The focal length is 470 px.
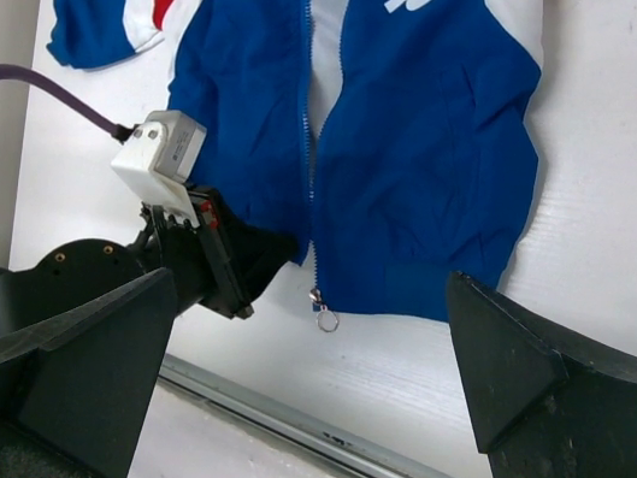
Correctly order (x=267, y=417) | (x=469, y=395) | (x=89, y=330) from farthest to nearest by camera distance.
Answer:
(x=267, y=417) > (x=469, y=395) > (x=89, y=330)

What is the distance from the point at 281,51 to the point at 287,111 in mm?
59

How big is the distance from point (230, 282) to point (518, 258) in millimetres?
202

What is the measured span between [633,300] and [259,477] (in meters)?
0.345

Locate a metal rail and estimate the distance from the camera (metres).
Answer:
(329,435), 0.408 metres

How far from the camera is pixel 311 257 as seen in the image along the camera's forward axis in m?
0.421

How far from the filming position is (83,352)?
0.314 ft

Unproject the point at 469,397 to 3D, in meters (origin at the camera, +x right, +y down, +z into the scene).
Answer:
(0.040, 0.042, 0.127)

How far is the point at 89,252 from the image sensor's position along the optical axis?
0.788 ft

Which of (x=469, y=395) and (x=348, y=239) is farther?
(x=348, y=239)

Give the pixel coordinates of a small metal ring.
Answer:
(325, 320)

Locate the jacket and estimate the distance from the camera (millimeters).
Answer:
(425, 152), 335 millimeters

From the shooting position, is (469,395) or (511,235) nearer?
(469,395)

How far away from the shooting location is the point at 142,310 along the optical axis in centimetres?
12.5

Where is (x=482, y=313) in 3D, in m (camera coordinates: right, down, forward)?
(0.040, 0.018, 0.115)

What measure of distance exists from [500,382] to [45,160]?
75.0 centimetres

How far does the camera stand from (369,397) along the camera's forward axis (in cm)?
38.7

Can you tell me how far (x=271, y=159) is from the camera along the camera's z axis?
42.8cm

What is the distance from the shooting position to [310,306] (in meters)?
0.422

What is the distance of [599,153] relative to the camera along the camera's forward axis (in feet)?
0.978
